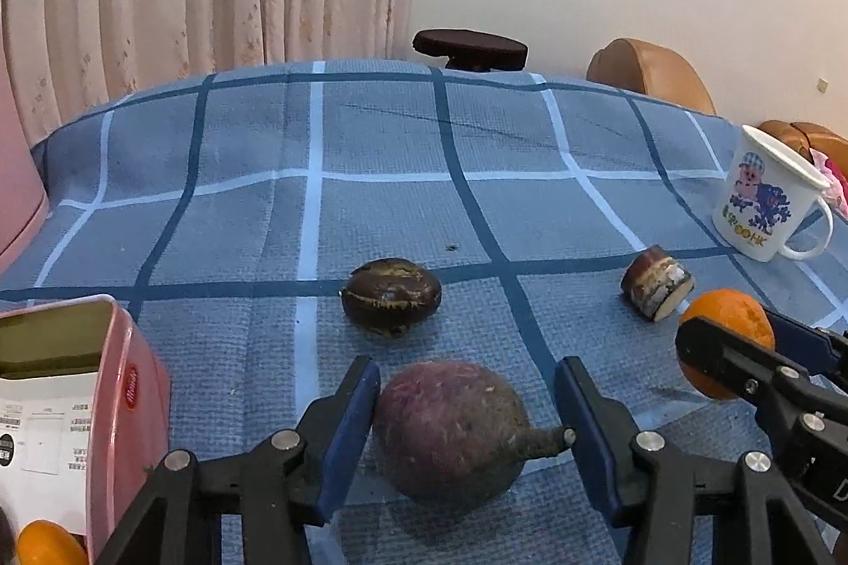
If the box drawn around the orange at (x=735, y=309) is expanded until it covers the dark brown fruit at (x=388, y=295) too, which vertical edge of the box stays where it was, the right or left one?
Right
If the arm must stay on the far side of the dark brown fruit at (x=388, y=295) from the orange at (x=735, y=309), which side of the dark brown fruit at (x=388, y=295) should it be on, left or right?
Left
